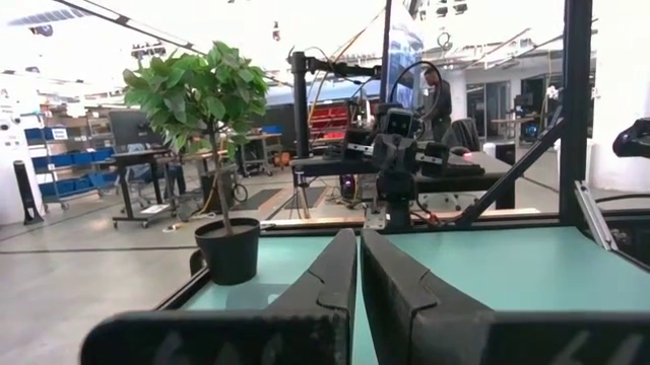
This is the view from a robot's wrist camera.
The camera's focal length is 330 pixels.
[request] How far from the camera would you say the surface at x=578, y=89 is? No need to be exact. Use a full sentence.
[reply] Looking through the camera, the surface at x=578, y=89 is about 26 inches away.
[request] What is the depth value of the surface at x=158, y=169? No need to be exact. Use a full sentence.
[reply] Relative to the camera, the surface at x=158, y=169 sits at a depth of 196 inches.
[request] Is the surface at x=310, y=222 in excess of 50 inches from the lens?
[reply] no
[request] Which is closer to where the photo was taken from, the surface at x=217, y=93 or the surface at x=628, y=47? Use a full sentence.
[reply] Depth-wise, of the surface at x=217, y=93 and the surface at x=628, y=47, the nearer is the surface at x=217, y=93.
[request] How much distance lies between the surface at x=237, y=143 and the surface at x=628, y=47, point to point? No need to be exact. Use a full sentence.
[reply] A string stretched from the surface at x=237, y=143 to the surface at x=628, y=47 would measure 172 inches.
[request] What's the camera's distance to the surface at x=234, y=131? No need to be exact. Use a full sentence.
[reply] From the viewpoint of this photo, the surface at x=234, y=131 is 23 inches away.
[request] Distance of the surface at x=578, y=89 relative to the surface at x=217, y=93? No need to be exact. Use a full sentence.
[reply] The vector from the surface at x=217, y=93 to the surface at x=578, y=89 has a length of 27 inches.
